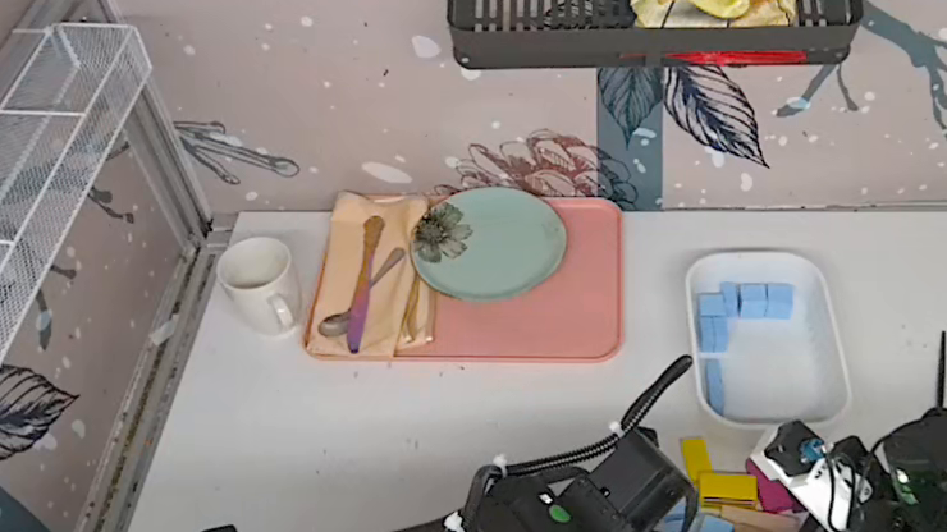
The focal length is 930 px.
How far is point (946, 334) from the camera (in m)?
1.102
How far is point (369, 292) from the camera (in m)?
1.137
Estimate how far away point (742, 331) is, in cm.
109.7
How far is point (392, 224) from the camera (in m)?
1.211
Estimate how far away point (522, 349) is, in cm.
108.3
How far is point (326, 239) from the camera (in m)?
1.192
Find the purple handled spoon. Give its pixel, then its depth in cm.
(374, 225), 121.1 cm
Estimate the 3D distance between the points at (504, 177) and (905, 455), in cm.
73.3
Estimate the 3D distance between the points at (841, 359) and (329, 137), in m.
0.677
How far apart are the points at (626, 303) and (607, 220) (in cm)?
14.4
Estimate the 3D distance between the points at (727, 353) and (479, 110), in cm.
42.2
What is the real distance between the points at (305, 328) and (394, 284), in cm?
11.7
